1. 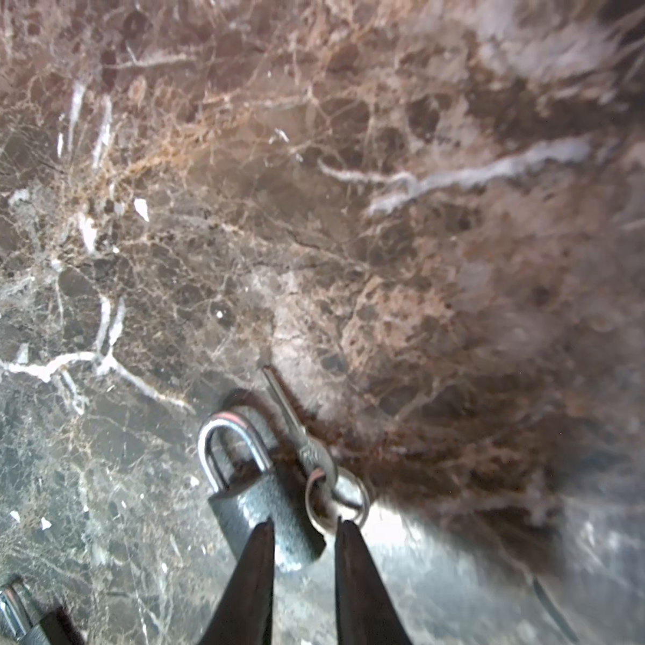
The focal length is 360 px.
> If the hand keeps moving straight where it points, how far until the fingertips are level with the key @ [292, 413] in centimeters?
Approx. 3.0 centimetres.
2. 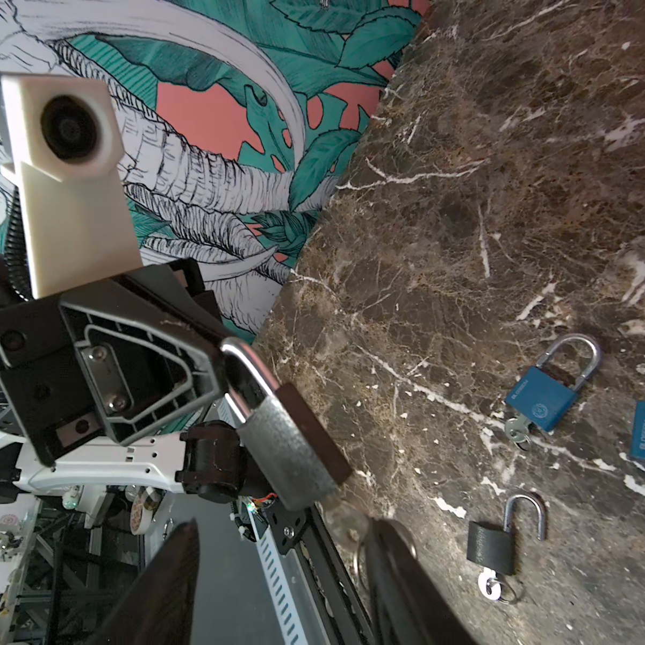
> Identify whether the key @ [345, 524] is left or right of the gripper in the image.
Right.
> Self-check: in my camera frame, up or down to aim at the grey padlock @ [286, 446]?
Nudge it up.
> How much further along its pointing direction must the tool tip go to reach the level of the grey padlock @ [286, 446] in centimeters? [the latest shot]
About 1.1 centimetres, forward only.
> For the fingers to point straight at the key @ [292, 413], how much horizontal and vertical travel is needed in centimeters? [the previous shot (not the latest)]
0.1 centimetres left and 1.5 centimetres up in the gripper frame.
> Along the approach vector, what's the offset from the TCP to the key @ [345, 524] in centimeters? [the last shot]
21.7 centimetres more.
